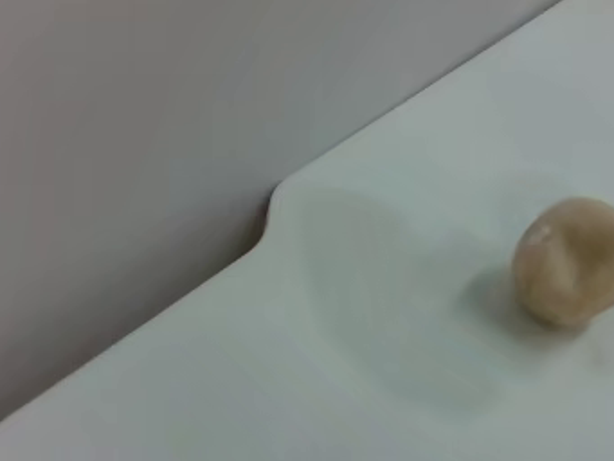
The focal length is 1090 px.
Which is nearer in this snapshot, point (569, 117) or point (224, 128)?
point (224, 128)

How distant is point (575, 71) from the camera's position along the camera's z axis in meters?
0.726

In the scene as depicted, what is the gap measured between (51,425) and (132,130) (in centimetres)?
12.0

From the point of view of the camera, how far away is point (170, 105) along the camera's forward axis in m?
0.449

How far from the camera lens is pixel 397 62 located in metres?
0.618

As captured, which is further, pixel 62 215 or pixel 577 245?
pixel 577 245

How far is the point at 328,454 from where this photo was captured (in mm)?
436

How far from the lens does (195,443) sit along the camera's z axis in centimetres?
42.7

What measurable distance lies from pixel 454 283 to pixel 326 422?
0.392ft

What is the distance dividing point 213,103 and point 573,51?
35.1 cm

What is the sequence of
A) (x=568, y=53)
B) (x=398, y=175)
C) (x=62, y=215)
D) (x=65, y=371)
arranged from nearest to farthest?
(x=62, y=215) < (x=65, y=371) < (x=398, y=175) < (x=568, y=53)

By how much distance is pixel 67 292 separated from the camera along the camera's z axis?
0.456 meters

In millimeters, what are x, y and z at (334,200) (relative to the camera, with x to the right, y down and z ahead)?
(14, -15, 568)

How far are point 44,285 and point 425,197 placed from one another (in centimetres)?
22.7

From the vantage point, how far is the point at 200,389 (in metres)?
0.449

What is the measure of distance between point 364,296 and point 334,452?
99 mm

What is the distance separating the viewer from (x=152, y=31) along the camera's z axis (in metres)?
0.414

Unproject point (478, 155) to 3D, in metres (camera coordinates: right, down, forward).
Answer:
(0.096, -0.042, 0.626)

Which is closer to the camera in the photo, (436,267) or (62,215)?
(62,215)

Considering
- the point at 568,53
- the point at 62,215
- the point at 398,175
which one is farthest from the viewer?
the point at 568,53

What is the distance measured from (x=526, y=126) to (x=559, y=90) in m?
0.055

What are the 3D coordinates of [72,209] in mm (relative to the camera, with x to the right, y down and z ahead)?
(-92, -8, 430)

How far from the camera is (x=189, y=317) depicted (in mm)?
481
